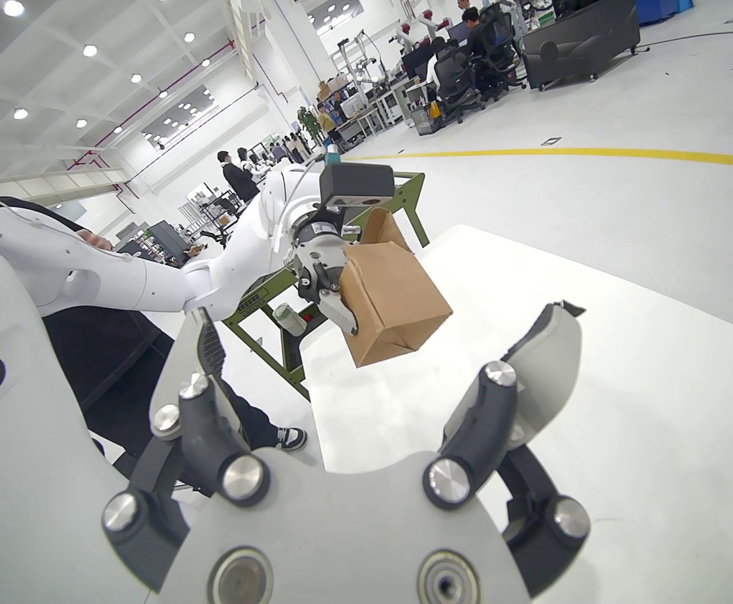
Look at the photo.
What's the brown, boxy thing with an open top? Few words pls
a brown paper bag

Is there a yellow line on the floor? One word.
Yes

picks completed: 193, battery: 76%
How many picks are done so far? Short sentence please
193 picks have been completed.

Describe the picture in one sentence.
A wrist camera looks past its open gripper at a white robot arm holding a brown paper bag by a white table, with people and desks across a large bright workspace.

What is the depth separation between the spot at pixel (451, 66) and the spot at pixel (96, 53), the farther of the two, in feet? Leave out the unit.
1.8

